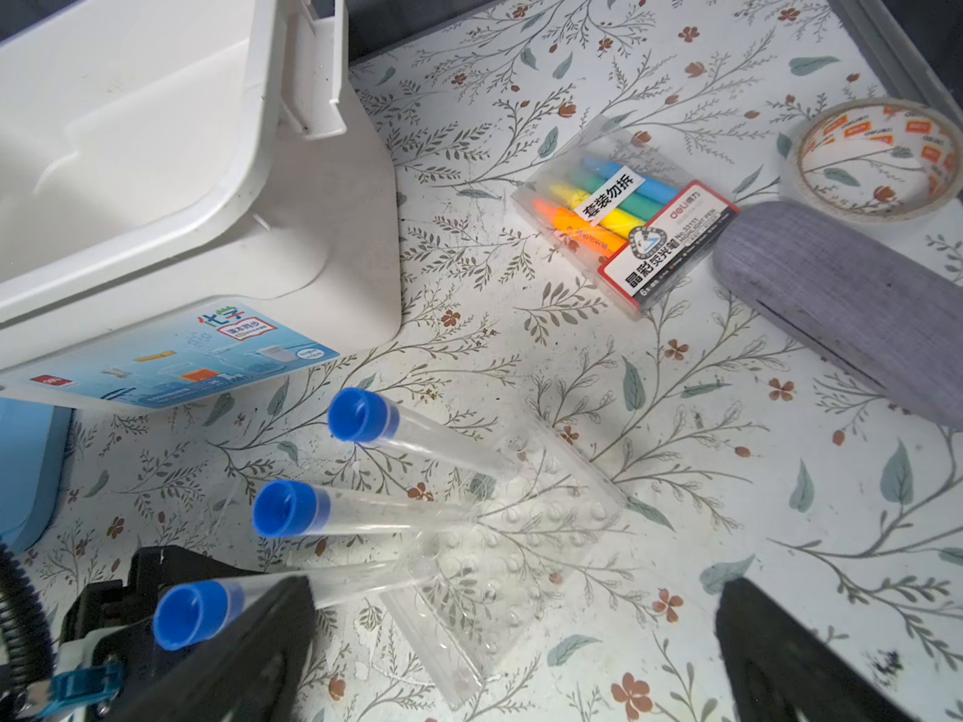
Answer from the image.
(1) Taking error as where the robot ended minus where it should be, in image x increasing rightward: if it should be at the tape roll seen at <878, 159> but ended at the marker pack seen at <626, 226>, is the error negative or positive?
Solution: negative
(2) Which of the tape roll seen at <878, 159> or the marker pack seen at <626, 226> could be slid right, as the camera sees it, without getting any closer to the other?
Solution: the tape roll
